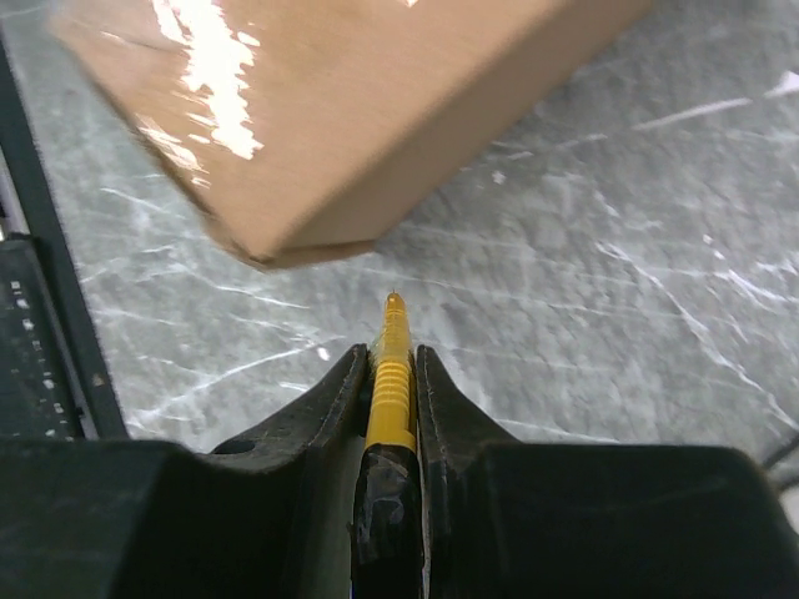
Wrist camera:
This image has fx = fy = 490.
1. How far away from the fingertips is the yellow pen-shaped cutter?
28 millimetres
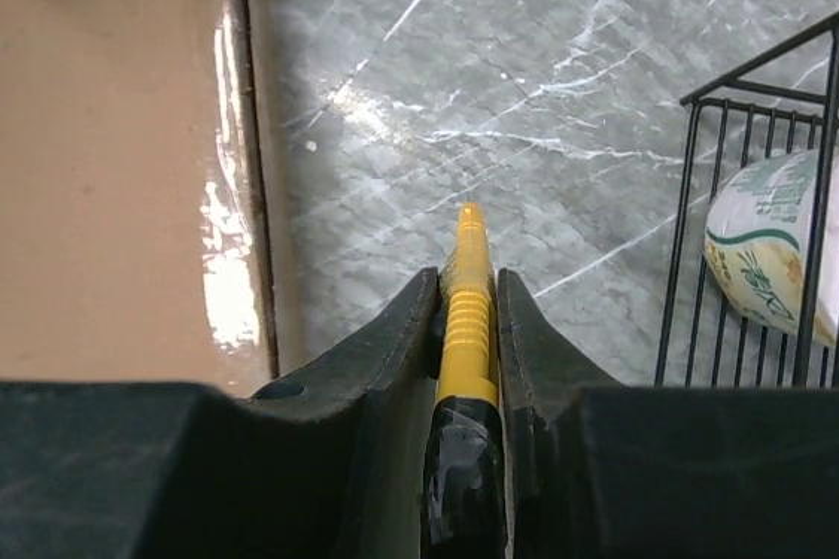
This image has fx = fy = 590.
2. How far away from the fingertips is the paper cup at (775,251)?
183 millimetres
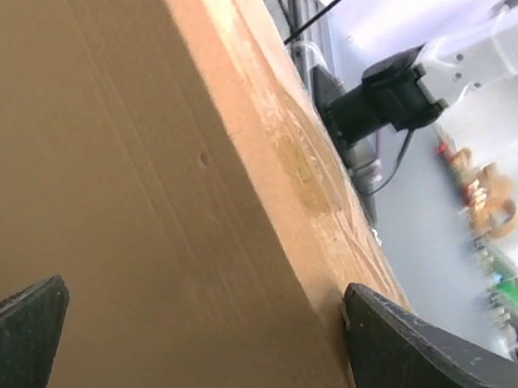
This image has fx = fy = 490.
3. How far away from the fingertips is the express box at (159,183)?
38 millimetres
